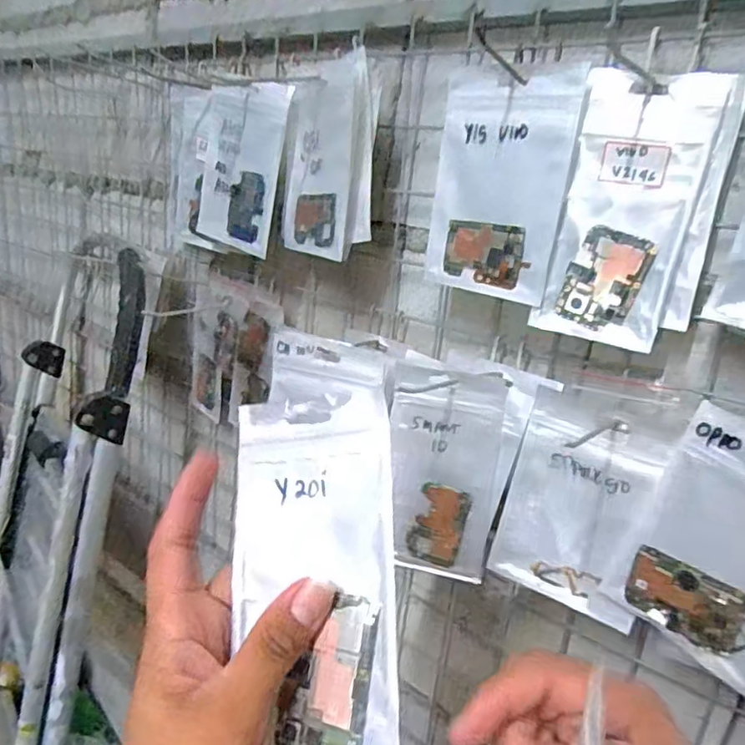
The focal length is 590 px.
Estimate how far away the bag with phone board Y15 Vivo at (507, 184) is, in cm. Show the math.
Opposite edges: (573, 66), (531, 307)
True size ≈ 17.5 cm
Size in pixels = √((573 - 531)² + (307 - 66)²) = 245 px
Distance from the camera = focal length × true size / size in pixels = 590 × 17.5 / 245 = 42.1 cm
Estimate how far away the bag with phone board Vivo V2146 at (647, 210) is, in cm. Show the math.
Opposite edges: (686, 74), (618, 348)
True size ≈ 18.4 cm
Size in pixels = √((686 - 618)² + (348 - 74)²) = 282 px
Distance from the camera = focal length × true size / size in pixels = 590 × 18.4 / 282 = 38.5 cm
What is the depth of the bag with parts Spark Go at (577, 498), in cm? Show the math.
Opposite edges: (622, 393), (563, 605)
True size ≈ 15.6 cm
Size in pixels = √((622 - 563)² + (605 - 393)²) = 220 px
Distance from the camera = focal length × true size / size in pixels = 590 × 15.6 / 220 = 41.8 cm
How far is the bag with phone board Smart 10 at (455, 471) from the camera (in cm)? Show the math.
Opposite edges: (450, 368), (425, 571)
True size ≈ 15.9 cm
Size in pixels = √((450 - 425)² + (571 - 368)²) = 205 px
Distance from the camera = focal length × true size / size in pixels = 590 × 15.9 / 205 = 45.8 cm
